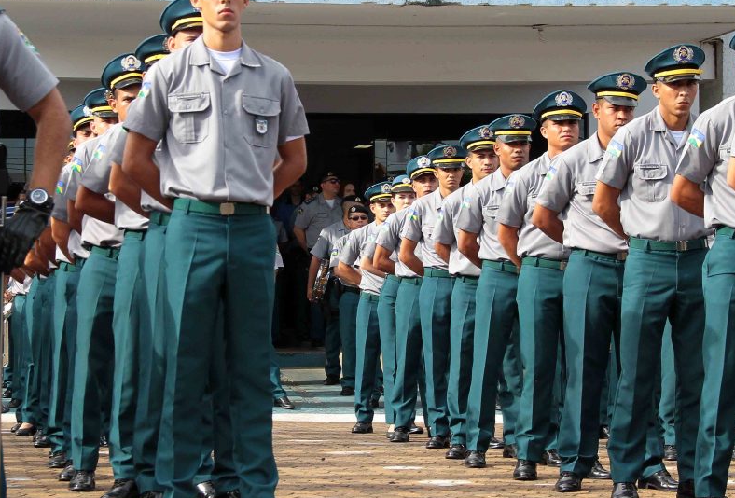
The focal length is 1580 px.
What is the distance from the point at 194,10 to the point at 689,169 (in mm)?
2634

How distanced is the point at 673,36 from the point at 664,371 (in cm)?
1207

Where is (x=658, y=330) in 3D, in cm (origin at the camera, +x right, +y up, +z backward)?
(156, -44, -851)

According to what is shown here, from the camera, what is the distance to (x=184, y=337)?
21.9ft

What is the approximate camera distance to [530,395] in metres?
10.1

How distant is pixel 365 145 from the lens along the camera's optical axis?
22.9m

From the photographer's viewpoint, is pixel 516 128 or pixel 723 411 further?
pixel 516 128

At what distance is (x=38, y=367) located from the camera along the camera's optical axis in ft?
42.5

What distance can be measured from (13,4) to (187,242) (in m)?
12.3

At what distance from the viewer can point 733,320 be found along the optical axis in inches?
295

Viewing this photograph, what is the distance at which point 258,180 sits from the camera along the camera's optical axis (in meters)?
6.69

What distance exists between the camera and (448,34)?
818 inches

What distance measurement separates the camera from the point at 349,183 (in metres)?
22.8

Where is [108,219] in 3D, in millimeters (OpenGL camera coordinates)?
(-1383, 157, -8407)

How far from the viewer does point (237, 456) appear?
21.9ft

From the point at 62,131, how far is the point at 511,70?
53.3 feet

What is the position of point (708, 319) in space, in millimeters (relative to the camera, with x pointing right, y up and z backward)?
(1637, -338, -7670)

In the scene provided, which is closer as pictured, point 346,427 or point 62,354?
point 62,354

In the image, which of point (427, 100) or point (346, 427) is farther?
point (427, 100)

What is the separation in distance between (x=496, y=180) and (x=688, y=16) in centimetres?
880

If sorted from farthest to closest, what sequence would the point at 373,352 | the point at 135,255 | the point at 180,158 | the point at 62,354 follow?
the point at 373,352 → the point at 62,354 → the point at 135,255 → the point at 180,158

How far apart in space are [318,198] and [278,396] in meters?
5.81

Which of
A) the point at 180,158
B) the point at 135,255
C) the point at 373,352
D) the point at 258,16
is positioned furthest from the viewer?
the point at 258,16
